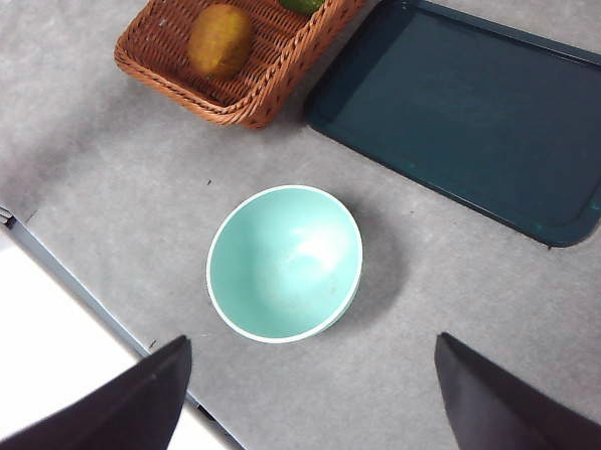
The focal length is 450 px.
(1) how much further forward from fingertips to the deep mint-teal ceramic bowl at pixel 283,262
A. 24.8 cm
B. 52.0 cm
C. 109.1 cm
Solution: A.
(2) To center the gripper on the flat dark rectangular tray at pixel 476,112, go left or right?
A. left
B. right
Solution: B.
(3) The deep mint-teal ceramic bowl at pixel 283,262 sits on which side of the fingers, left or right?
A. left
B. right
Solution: A.
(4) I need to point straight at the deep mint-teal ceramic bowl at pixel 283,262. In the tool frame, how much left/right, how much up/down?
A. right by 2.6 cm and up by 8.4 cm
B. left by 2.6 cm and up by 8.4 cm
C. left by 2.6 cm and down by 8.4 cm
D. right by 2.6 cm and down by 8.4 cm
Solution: C.
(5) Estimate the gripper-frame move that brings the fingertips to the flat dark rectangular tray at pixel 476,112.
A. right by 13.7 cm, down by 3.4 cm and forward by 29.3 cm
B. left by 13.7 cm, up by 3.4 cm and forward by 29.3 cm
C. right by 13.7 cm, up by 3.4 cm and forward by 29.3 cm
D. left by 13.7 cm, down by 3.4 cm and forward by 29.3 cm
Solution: C.
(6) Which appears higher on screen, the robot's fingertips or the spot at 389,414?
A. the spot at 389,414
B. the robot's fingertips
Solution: B.
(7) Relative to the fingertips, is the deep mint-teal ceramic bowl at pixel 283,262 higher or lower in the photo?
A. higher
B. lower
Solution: A.
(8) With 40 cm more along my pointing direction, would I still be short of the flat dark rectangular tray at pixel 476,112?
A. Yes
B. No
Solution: B.
